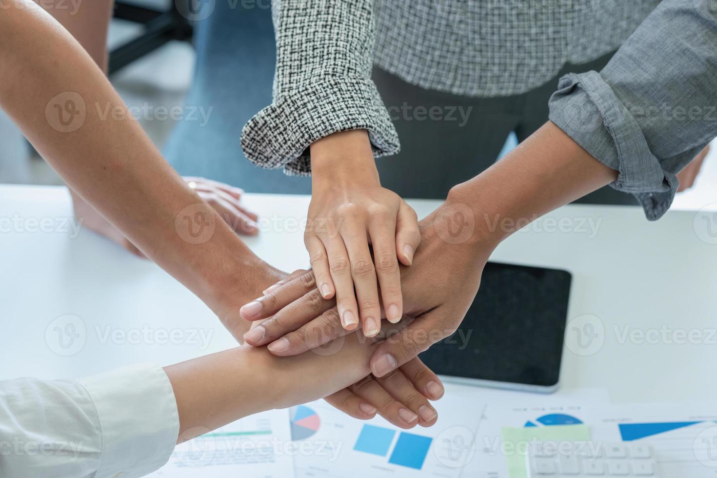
[request] distance from camera to the spot at pixel (x=475, y=249)?
[reply] 107.0 centimetres
[request] How far does the camera sit from the black tablet?
[reply] 109.7 centimetres
[request] Any idea how far the black tablet near (x=509, y=331) is from the spot at pixel (x=603, y=301)?
[reply] 12.5 centimetres
[request] Guess how far the spot at pixel (x=66, y=410) is from the lens.
[reply] 86.2 centimetres
[request] What depth would a depth sensor at the camera report for the spot at pixel (x=603, y=301)?
[reply] 114.5 centimetres
[request] How far back from the lens is the spot at pixel (x=369, y=206)?
[reply] 106.0 centimetres
